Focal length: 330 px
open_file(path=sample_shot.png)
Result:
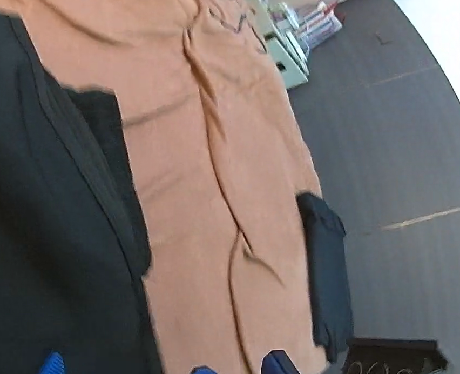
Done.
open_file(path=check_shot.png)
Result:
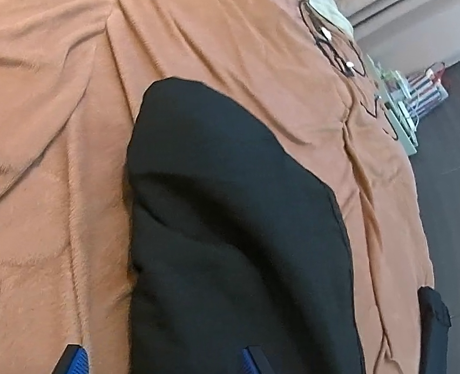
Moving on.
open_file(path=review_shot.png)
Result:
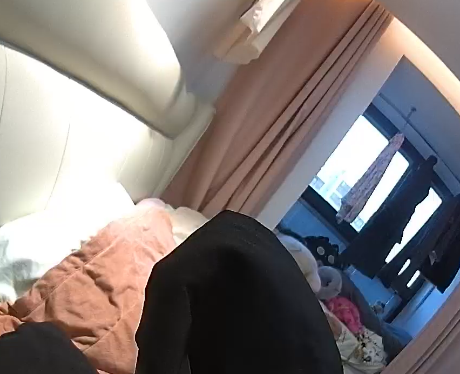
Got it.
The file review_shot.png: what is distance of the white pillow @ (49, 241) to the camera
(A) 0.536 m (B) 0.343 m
A
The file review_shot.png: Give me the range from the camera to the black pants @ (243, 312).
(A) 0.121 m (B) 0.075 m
A
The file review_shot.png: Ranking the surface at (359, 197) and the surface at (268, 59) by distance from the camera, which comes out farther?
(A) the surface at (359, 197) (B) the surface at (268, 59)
A
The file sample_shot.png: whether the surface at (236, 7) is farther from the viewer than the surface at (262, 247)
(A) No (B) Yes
B
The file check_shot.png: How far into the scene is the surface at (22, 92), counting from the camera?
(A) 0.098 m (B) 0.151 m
B
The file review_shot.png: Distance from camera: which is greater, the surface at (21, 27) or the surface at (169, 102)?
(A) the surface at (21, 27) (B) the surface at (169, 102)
B
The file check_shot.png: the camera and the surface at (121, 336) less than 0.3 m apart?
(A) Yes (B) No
A
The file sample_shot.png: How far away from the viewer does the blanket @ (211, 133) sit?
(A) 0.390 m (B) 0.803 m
A
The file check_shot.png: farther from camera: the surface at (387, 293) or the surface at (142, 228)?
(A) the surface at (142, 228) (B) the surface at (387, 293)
B
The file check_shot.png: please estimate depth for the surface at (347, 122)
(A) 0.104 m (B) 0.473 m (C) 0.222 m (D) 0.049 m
B
